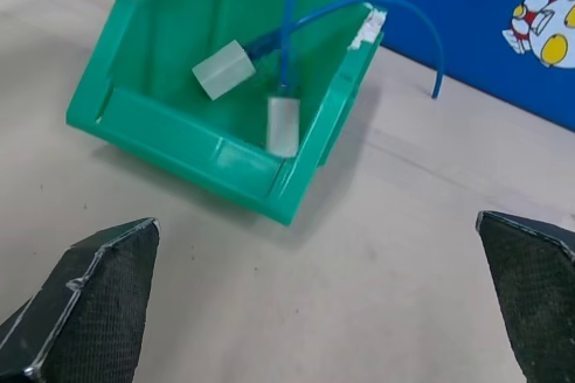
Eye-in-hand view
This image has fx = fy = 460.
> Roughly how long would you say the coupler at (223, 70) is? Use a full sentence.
A ruler laid along the coupler at (223, 70) would read about 3.1 cm.
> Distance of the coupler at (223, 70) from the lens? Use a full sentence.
In this image, the depth of the coupler at (223, 70) is roughly 25.8 cm.
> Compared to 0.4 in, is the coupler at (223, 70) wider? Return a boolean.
true
